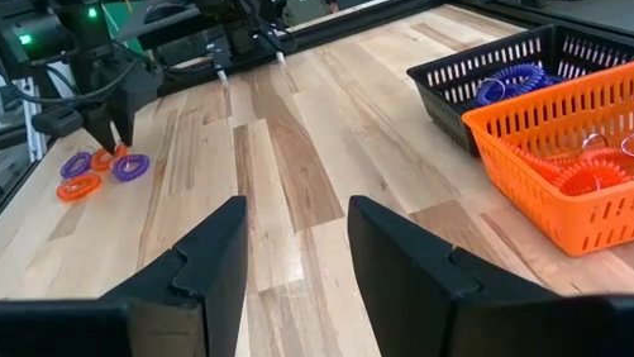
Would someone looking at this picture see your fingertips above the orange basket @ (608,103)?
No.

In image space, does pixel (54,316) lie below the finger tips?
Yes.

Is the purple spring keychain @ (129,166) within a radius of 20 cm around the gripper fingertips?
no

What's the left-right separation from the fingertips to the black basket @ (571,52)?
Estimate: 27.4 cm to the right.

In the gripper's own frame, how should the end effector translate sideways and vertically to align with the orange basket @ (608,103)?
Move 24.5 cm to the right and 2.4 cm down.

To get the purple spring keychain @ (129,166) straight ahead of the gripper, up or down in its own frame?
Go down.

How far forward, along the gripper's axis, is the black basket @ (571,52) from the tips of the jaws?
Looks like 29.0 cm.

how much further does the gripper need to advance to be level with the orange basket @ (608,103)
20.0 cm.

